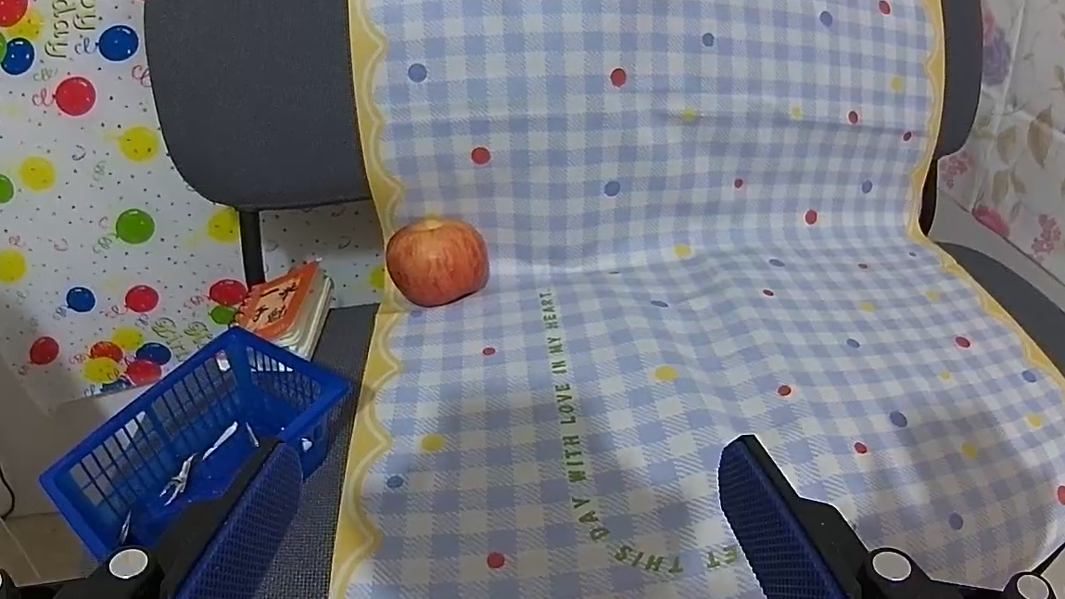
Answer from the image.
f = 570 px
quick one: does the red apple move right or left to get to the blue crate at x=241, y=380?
left
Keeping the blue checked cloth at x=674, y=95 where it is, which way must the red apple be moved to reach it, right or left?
right
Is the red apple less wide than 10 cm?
yes
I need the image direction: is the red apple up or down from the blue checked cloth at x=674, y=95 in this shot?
down
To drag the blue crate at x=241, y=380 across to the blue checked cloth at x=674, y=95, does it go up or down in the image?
up
